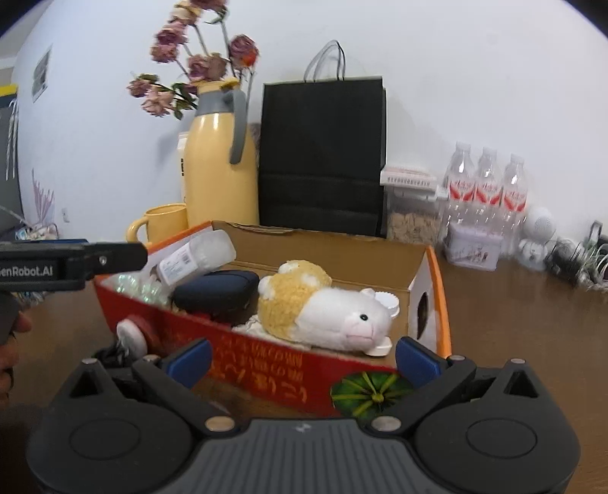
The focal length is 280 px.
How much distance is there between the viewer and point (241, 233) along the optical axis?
414mm

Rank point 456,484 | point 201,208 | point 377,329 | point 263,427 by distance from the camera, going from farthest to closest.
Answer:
point 201,208 → point 377,329 → point 263,427 → point 456,484

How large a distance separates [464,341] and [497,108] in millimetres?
510

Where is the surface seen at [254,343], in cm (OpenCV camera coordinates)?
(-3.2, 4.4, 17.5)

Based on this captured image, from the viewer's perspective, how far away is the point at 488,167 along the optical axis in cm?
46.3

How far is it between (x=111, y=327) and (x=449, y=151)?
66.2 centimetres

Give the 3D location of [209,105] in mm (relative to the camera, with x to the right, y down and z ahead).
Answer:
(-165, -292, 406)

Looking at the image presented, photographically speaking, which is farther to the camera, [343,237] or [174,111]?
[174,111]

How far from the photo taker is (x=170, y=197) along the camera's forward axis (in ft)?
2.664

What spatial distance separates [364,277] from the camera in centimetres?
37.5

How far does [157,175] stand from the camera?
79.8 cm

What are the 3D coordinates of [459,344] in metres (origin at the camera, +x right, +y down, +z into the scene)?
(0.167, 0.076, 0.265)

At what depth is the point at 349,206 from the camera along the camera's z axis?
51.8 cm

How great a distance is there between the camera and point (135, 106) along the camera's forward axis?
721 mm

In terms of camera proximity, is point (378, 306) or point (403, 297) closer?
point (378, 306)

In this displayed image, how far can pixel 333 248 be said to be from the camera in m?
0.374

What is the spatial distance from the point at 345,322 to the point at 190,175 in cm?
38.9

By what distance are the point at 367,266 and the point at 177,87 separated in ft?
1.900

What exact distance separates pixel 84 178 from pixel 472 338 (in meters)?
1.481

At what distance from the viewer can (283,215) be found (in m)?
0.576

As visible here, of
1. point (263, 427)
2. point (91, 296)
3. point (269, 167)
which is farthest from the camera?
point (269, 167)

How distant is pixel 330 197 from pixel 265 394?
0.412m
